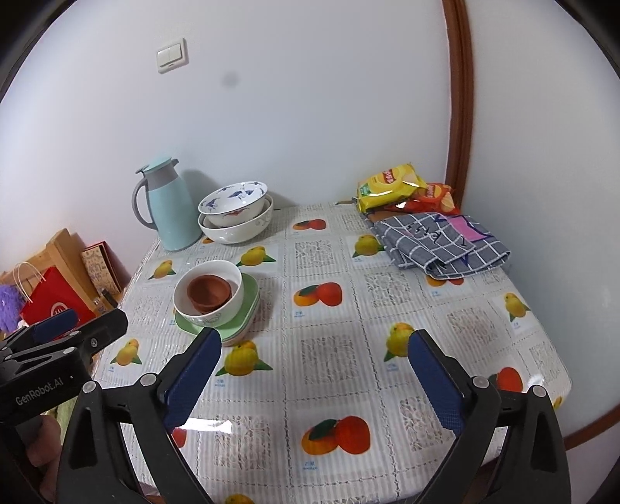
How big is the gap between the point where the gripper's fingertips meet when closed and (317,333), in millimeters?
237

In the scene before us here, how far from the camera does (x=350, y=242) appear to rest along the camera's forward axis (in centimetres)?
52.0

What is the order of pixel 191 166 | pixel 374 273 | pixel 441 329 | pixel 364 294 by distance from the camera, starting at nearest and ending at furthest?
pixel 441 329 < pixel 364 294 < pixel 374 273 < pixel 191 166

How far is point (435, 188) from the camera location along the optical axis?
0.56 meters

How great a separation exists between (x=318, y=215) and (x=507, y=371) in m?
0.56

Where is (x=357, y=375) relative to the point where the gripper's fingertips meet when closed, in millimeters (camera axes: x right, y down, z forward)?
(56, 114, 166)

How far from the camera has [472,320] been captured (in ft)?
1.08

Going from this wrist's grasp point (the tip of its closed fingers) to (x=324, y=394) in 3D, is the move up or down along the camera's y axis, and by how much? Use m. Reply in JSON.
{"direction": "down", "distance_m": 0.132}

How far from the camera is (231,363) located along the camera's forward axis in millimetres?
321

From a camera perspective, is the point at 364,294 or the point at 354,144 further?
the point at 354,144

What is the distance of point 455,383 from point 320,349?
11.04 inches

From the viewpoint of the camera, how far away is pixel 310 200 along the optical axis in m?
0.69

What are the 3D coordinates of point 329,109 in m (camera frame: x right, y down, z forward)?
(0.038, -0.408, 0.532)

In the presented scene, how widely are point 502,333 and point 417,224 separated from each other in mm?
290

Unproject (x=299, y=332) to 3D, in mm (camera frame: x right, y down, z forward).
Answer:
(-23, 105, 357)

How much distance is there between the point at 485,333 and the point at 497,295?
10.3 centimetres

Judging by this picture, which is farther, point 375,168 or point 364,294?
point 375,168

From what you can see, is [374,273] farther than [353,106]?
No

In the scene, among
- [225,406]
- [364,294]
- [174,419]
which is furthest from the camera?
[364,294]

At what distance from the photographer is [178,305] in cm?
32.2

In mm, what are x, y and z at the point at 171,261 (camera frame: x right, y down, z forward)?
(-359, -8, 523)

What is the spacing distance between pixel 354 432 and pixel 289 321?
201 millimetres

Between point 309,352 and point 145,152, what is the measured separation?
26.91 inches

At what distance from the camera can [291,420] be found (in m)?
0.25

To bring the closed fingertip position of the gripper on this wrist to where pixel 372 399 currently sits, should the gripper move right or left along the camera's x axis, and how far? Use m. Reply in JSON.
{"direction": "right", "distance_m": 0.073}

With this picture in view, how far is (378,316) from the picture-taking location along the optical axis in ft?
1.21

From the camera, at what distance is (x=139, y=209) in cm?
60.7
